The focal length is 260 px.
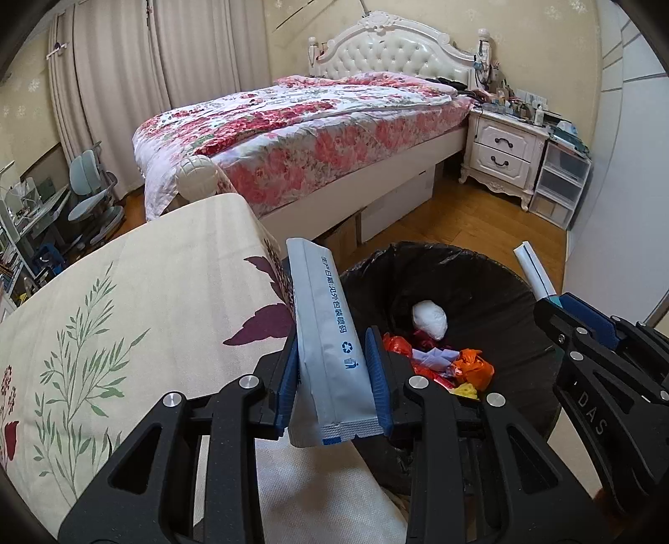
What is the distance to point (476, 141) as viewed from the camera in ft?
4.328

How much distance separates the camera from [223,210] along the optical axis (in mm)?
268

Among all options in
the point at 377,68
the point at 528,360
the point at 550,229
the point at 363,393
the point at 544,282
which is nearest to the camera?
the point at 363,393

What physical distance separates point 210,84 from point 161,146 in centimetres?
220.5

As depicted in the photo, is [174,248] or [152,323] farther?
[174,248]

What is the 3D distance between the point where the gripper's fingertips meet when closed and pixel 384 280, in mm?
181

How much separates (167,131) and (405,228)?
4.143 ft

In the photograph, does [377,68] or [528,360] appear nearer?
[528,360]

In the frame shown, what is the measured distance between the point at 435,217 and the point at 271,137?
3.360 ft

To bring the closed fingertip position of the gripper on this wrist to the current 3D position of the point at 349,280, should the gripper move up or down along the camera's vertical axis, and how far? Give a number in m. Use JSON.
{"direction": "up", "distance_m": 0.024}

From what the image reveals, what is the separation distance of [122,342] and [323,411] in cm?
17.1

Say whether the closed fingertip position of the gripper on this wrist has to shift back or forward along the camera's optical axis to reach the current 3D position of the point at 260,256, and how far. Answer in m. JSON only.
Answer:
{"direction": "forward", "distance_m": 0.079}

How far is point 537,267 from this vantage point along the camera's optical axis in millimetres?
132

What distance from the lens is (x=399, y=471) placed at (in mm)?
143

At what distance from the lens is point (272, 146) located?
0.562 m

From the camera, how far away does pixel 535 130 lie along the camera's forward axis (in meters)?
0.986

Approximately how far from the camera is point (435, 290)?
322 mm

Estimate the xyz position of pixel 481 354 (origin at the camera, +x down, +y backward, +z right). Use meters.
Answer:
(0.097, -0.253, 0.168)

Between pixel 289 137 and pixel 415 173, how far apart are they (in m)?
0.751

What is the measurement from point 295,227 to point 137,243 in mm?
542

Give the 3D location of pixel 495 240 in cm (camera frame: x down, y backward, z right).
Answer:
(-15.3, -114.5, 82.7)

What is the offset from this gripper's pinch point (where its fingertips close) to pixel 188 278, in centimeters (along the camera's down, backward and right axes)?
(-2.8, -6.1, -12.2)

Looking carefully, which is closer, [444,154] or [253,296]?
[253,296]

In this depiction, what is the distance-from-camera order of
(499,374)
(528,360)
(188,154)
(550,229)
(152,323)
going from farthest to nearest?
(550,229)
(188,154)
(499,374)
(528,360)
(152,323)

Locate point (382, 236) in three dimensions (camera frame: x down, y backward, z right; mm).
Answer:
(-162, -1217, 224)

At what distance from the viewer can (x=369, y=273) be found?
288 mm

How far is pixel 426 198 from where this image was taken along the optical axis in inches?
55.40
